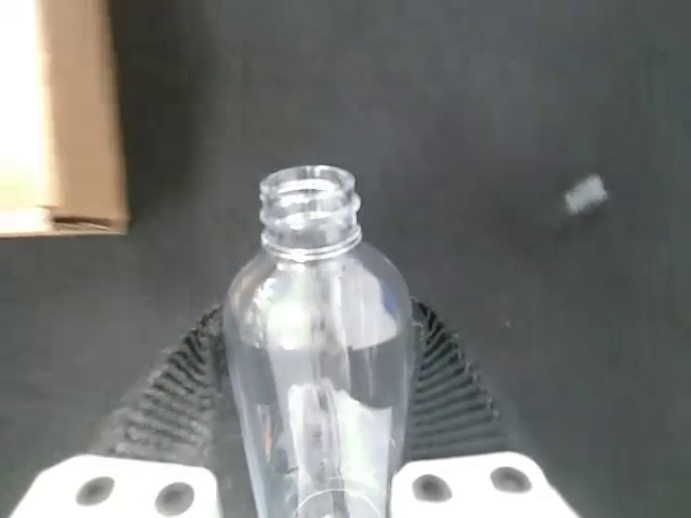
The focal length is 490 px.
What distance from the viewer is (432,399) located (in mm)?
96

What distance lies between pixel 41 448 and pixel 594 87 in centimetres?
24.7

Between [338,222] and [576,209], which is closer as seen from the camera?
[338,222]

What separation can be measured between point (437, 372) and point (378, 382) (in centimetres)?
1.3

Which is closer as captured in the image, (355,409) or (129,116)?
(355,409)

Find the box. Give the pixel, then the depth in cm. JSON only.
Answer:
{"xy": [65, 120], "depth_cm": 14.3}

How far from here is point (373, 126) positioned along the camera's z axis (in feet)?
0.599

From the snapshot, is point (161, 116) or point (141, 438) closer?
point (141, 438)

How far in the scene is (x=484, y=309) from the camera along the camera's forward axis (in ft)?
0.610

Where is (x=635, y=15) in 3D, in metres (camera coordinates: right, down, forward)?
(0.110, -0.088, 0.181)

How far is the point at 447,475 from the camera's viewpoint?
7.8cm

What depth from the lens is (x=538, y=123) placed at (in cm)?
18.3

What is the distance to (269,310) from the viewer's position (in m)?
0.104

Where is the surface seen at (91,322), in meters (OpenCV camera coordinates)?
(-0.093, 0.026, 0.185)

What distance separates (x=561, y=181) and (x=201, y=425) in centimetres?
15.4

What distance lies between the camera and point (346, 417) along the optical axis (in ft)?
0.348

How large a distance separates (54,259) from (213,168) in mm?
68

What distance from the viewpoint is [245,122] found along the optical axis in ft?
0.598
